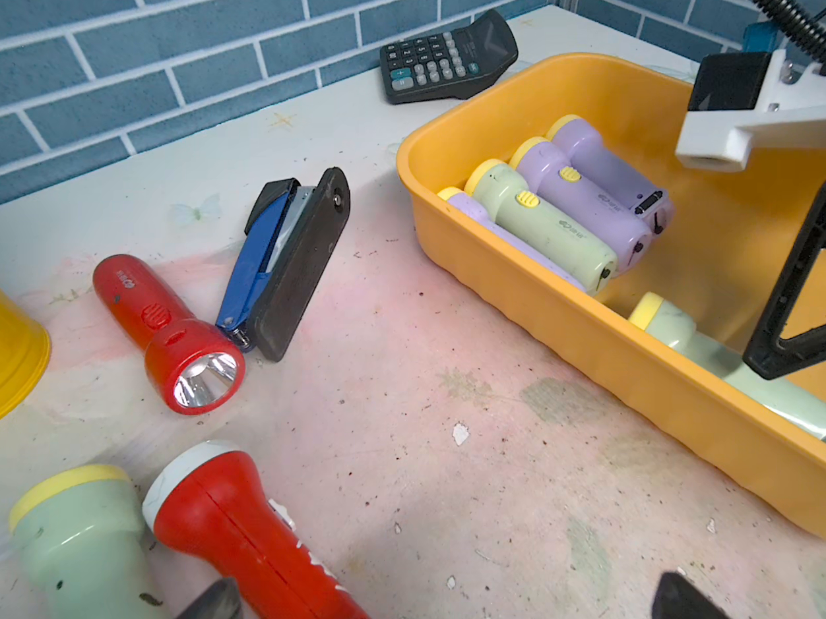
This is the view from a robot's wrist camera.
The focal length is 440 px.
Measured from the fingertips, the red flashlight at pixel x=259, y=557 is 12.8 centimeters away.
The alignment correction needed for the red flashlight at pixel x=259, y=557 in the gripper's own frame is 7.9 centimeters left and 7.7 centimeters down.
